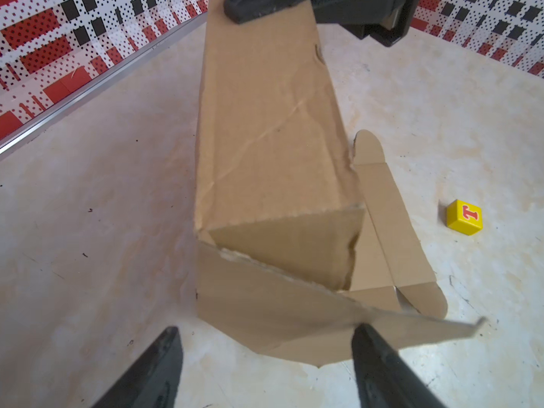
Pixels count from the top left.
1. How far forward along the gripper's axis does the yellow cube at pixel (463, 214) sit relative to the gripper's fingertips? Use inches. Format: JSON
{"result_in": 7.7}
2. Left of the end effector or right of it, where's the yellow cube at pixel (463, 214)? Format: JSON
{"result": "right"}
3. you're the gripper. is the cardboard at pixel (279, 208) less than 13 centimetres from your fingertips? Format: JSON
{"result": true}
